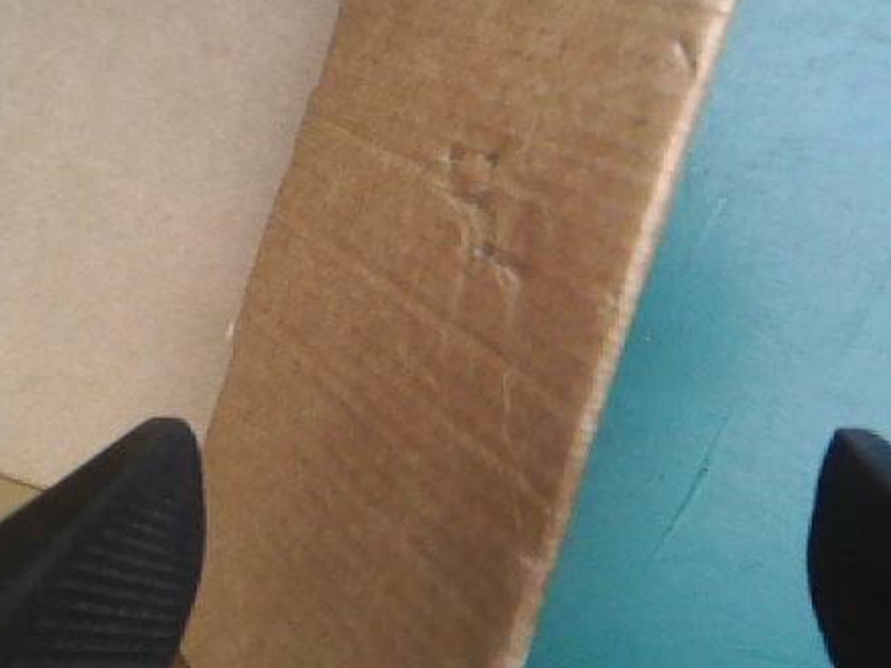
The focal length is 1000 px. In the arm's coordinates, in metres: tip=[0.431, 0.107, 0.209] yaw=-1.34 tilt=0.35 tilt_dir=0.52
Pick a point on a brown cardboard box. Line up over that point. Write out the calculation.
Brown cardboard box: pixel (561, 86)
Where the gripper would land: (517, 464)
Gap right in the image ≈ 0.004 m
Gap up in the image ≈ 0.053 m
Image right, in the arm's axes = (cos(yaw), sin(yaw)) = (cos(-1.34), sin(-1.34)) = (0.229, -0.973)
Image up, in the arm's axes = (-sin(yaw), cos(yaw)) = (0.973, 0.229)
Move = gap right × image right + gap up × image up = 0.004 × (0.229, -0.973) + 0.053 × (0.973, 0.229) = (0.052, 0.008) m
Target = tip + move = (0.431, 0.107) + (0.052, 0.008) = (0.483, 0.115) m
Distance to move = √(0.052² + 0.008²) = 0.053 m
Lined up to begin with (within 0.02 m)? 0.053 ≥ 0.02, so no
